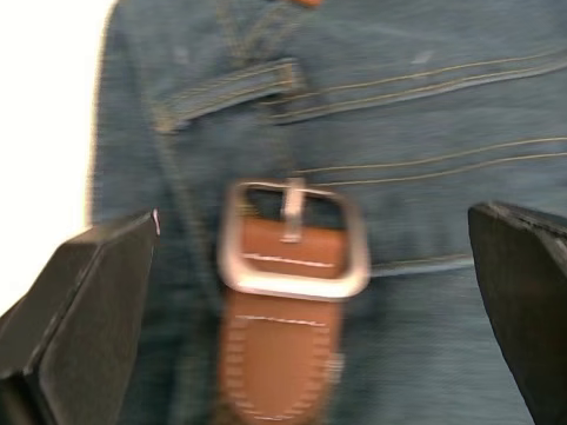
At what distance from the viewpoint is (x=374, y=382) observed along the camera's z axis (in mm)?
133

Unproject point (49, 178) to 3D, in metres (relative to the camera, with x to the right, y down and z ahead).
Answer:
(-0.079, -0.012, 0.158)

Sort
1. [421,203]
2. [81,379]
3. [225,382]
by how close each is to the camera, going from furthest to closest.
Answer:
1. [421,203]
2. [225,382]
3. [81,379]

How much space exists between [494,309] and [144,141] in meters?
0.12

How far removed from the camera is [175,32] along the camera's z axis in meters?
0.17

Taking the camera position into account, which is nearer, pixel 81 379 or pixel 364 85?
pixel 81 379

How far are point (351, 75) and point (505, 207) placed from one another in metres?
0.09

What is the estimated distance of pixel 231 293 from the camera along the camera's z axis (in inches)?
4.96

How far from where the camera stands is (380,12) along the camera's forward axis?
17.3 centimetres

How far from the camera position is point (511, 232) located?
0.08m

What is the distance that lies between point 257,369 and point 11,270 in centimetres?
8.9

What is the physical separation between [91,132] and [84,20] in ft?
0.16

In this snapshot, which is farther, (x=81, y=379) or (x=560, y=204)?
(x=560, y=204)

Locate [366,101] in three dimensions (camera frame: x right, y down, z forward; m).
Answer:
(0.029, -0.039, 0.161)

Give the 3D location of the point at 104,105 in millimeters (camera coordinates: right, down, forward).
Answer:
(-63, -38, 161)

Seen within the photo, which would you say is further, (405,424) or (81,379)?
(405,424)

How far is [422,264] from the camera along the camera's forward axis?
0.473 feet

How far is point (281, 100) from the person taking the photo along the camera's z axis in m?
0.16

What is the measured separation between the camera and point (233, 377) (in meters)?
0.12

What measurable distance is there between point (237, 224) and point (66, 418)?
2.76 inches

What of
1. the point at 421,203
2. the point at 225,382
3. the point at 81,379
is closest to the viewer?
the point at 81,379

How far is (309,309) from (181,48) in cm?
10.3

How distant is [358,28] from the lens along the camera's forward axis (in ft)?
0.56
